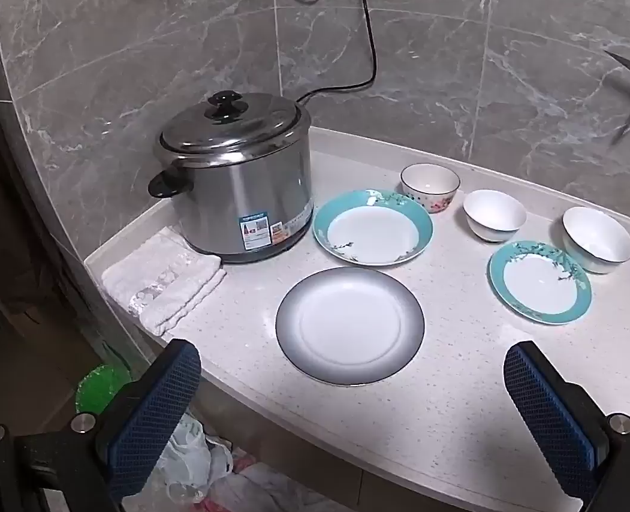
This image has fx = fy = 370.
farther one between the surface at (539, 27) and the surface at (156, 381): surface at (539, 27)
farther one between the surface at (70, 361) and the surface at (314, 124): surface at (70, 361)
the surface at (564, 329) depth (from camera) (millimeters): 434
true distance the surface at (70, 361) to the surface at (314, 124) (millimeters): 1040
